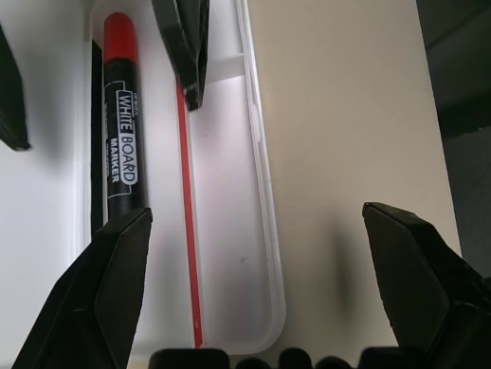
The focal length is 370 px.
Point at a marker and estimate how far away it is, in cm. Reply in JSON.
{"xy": [126, 191], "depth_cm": 17.7}
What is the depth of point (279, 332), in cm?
16.1
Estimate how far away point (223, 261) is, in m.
0.174
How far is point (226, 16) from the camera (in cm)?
20.4
